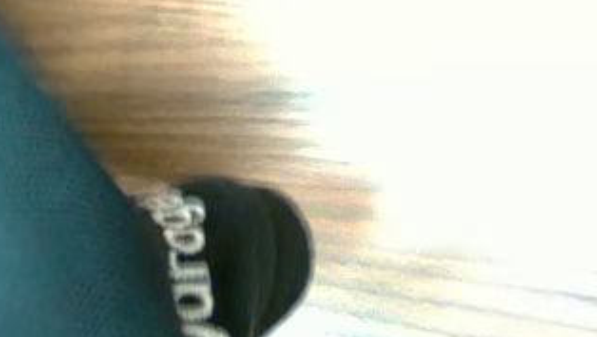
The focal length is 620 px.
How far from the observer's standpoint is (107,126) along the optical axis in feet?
0.824

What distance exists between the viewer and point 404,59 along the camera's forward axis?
229 millimetres

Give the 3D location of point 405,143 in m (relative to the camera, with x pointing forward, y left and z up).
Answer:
(0.228, -0.036, 0.008)

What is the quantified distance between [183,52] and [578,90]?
0.138 m

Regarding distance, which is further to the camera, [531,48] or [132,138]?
[132,138]

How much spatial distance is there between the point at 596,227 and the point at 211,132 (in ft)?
0.442

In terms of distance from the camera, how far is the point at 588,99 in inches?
8.58

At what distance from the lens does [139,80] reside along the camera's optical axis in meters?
0.248

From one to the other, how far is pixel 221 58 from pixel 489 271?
124mm

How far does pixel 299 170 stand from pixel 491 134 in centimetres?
6.6

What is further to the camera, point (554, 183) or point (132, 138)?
point (132, 138)

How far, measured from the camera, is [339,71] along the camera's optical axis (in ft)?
0.764

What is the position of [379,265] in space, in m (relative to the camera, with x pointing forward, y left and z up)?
(0.230, -0.028, -0.035)

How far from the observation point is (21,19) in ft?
0.850

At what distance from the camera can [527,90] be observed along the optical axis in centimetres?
22.1

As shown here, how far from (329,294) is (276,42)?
96mm

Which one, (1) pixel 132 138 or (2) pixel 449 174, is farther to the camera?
(1) pixel 132 138

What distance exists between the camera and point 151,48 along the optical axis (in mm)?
247

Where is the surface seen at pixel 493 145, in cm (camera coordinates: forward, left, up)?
(22.3, -6.4, 0.7)

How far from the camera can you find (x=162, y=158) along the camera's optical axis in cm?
24.7

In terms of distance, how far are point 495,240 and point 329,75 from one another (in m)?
0.081
